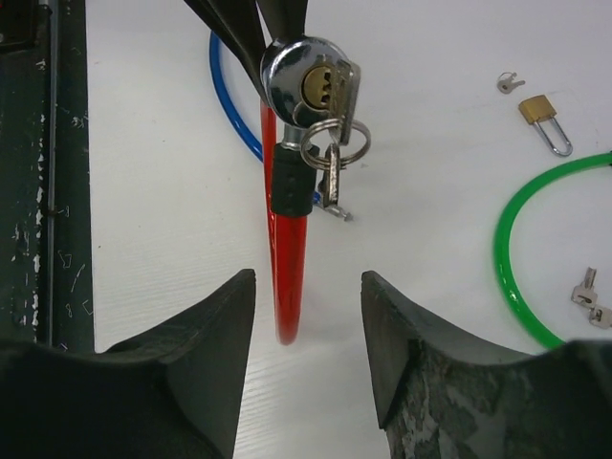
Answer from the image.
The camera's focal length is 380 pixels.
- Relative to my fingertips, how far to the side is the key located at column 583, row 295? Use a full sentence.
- I need to move sideways to line up with the key located at column 583, row 295, and the move is 24.4cm to the right.
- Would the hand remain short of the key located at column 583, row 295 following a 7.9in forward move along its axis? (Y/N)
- N.
